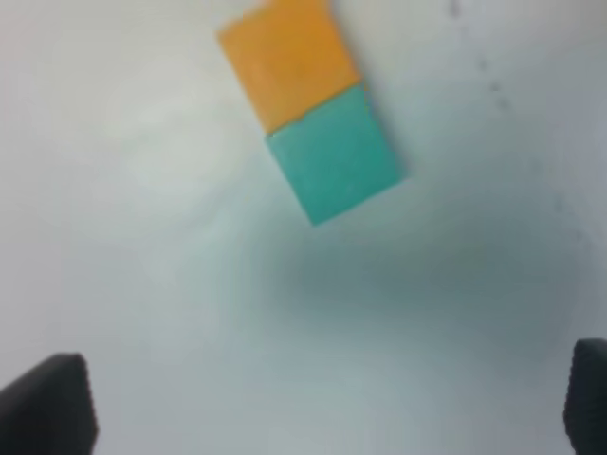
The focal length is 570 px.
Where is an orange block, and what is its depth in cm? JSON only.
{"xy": [289, 62], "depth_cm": 24.4}
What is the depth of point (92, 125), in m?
0.25
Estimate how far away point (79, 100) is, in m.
0.25
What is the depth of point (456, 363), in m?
0.27
